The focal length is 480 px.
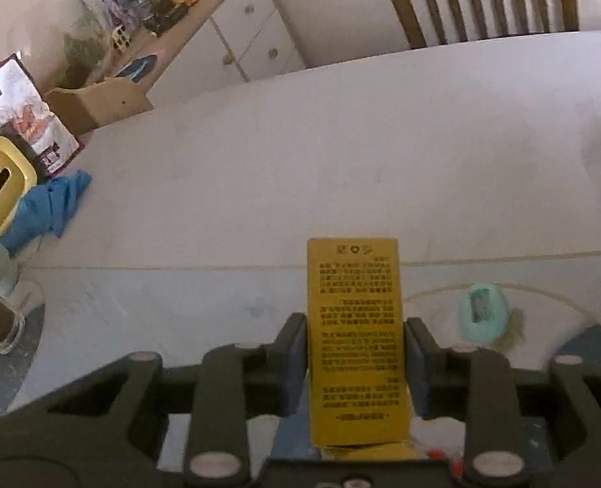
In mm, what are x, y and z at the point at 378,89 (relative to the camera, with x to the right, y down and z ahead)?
(84, -171, 509)

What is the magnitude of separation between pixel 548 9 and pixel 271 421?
1117 millimetres

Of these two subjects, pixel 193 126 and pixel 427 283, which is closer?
pixel 427 283

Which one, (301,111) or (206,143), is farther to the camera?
(206,143)

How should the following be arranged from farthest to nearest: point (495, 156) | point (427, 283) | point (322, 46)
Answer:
point (322, 46), point (495, 156), point (427, 283)

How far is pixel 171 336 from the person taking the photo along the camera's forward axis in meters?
0.417

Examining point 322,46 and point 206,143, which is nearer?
point 206,143

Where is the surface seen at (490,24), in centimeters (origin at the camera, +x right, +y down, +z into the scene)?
(46.7, -55.2, 104.7)

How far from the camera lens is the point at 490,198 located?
354 mm

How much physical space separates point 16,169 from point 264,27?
72.3cm

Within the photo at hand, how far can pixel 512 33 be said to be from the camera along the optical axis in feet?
3.375

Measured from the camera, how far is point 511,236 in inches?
12.75

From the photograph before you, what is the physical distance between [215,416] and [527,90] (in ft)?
1.449

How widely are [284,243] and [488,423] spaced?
36.2 centimetres

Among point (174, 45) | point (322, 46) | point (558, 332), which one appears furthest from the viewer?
point (322, 46)

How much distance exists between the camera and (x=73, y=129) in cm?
86.7

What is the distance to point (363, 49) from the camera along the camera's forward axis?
1255mm

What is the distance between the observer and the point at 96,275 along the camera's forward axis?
1.750 ft

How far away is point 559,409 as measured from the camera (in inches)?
2.98

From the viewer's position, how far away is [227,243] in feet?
1.510

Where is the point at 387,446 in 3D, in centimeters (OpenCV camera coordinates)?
(2.4, 6.0, 13.0)

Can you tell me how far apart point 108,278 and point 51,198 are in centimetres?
23.1

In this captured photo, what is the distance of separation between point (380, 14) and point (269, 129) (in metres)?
0.799
